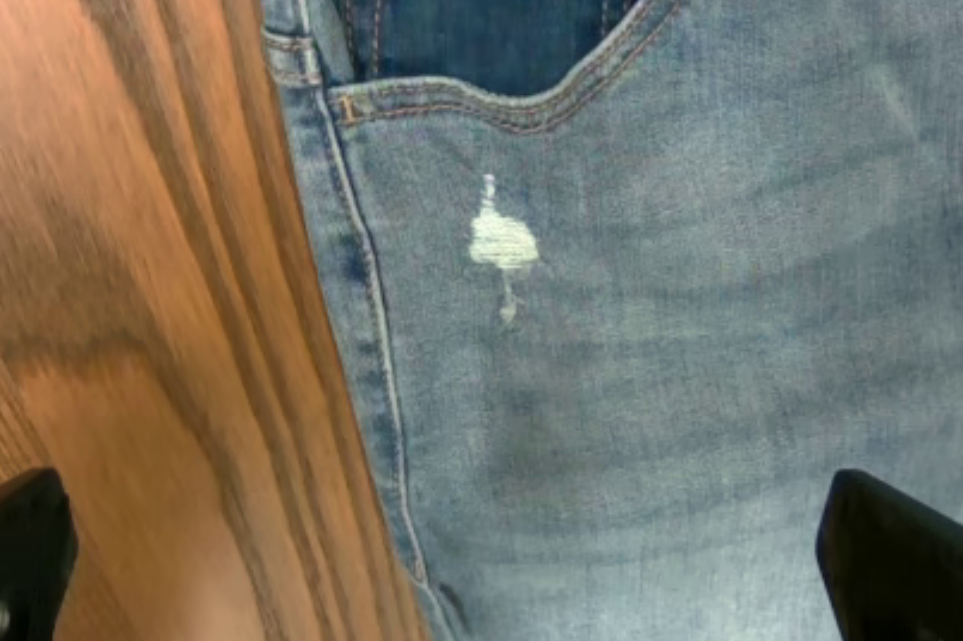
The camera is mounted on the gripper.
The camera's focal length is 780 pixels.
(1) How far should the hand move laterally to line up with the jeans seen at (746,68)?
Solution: right 8.1 cm
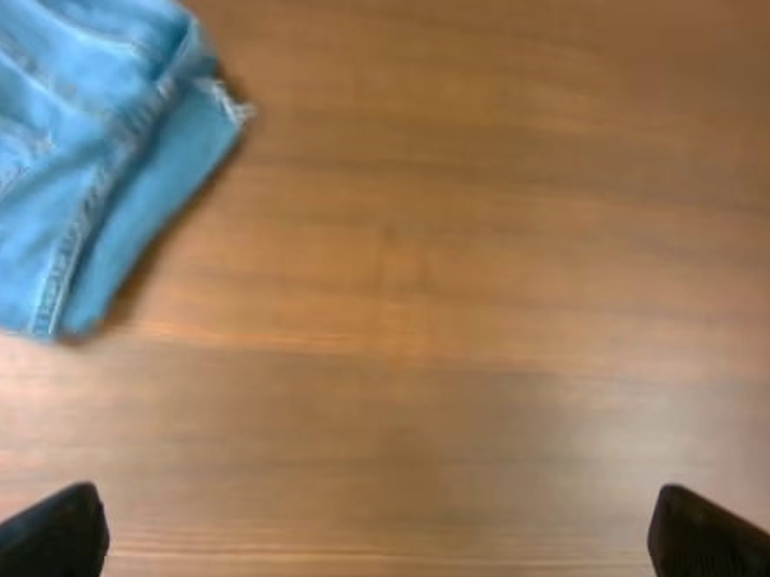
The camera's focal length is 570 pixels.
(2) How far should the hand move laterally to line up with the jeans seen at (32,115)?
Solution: left 21.5 cm
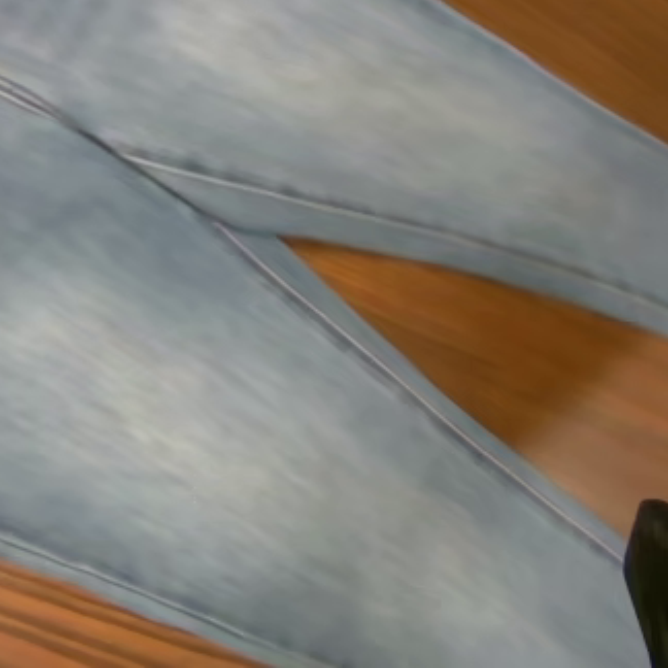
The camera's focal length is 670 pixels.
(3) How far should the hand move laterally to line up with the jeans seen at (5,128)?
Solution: left 16.4 cm
